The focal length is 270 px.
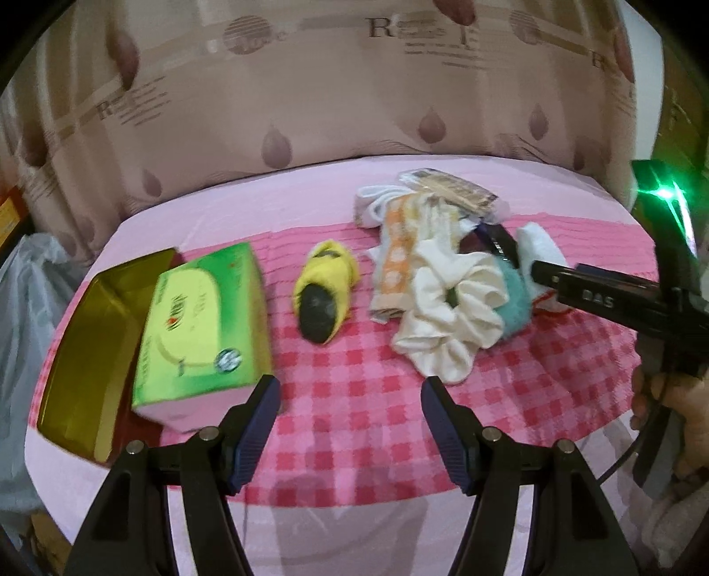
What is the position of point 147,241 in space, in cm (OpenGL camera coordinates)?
(-35.5, 11.1, -37.2)

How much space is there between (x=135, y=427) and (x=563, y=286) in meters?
0.318

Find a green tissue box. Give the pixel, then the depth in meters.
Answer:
(203, 324), 0.158 meters

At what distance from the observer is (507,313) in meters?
0.188

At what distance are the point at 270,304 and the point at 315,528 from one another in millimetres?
192

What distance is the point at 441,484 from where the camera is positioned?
0.140 metres

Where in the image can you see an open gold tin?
(89, 345)

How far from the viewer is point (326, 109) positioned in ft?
1.210

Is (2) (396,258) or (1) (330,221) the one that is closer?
(2) (396,258)

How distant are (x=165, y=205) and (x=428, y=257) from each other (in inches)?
21.45

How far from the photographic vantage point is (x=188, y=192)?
45.3 cm

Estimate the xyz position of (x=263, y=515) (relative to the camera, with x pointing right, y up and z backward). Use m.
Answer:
(-0.057, -0.138, -0.132)

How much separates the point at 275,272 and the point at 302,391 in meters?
0.137

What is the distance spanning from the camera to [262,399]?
0.094 metres

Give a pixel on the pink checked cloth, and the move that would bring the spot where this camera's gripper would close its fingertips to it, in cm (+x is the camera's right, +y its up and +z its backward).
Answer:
(354, 380), offset (0.4, -2.1, -6.5)

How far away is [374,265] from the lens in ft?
0.891

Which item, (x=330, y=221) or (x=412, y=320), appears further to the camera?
(x=330, y=221)

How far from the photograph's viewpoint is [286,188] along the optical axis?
0.403m

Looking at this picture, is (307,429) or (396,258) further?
(396,258)

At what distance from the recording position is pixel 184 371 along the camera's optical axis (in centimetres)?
13.6
